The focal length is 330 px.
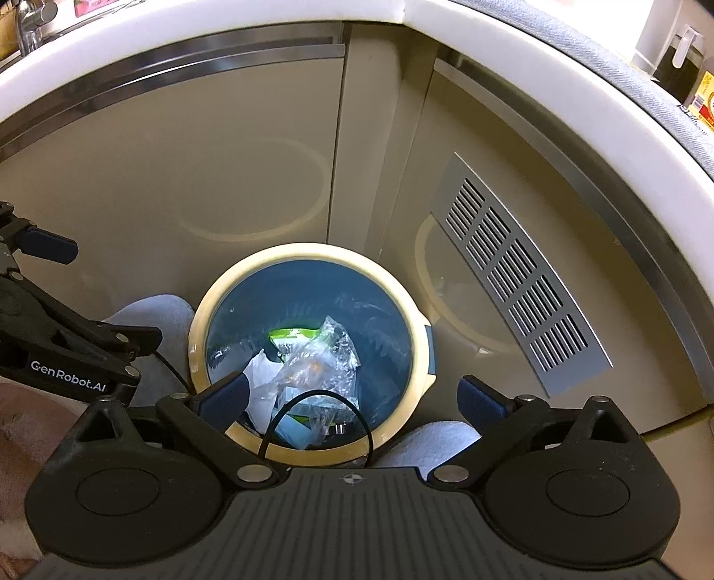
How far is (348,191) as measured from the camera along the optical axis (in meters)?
0.433

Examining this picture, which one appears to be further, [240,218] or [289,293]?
[289,293]

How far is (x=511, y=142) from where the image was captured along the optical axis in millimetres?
223

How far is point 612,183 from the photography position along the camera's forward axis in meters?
0.150

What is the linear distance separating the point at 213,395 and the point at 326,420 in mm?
417

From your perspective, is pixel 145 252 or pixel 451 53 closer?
pixel 451 53

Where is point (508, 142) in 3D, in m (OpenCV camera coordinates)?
(0.119, -0.117, 0.226)

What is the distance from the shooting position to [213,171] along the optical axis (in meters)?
0.303

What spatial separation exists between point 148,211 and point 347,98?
0.772ft

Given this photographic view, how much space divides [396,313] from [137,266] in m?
0.333

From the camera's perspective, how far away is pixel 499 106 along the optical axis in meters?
0.215

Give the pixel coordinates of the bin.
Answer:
(308, 250)

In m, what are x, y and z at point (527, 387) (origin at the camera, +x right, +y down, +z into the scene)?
(0.166, 0.091, 0.289)

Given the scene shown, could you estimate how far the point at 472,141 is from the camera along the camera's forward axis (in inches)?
10.30

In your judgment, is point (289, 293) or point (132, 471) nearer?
point (132, 471)

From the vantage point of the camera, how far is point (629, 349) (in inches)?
6.90

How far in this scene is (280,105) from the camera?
0.281m

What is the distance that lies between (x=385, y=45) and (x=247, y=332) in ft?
1.381
